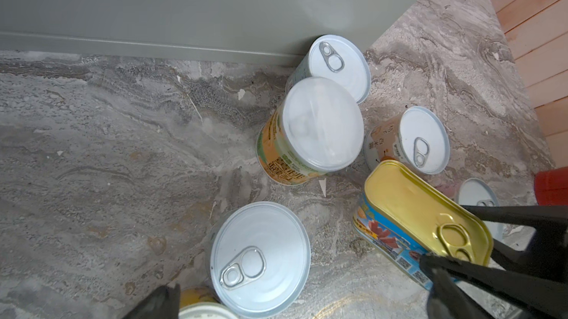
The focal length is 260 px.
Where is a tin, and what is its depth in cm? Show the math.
Location: (407, 218)
Edges: (396, 264), (445, 196)
Size in pixels = √((445 - 396)² + (264 - 196)²) = 84 px
True size ≈ 6.6 cm
Depth = focal length × true size / size in pixels = 260 × 6.6 / 84 = 20.4 cm
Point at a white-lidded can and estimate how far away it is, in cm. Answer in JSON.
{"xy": [333, 59], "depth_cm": 26.6}
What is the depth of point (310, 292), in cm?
25.7
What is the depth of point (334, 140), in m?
0.209
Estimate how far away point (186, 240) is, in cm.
22.5
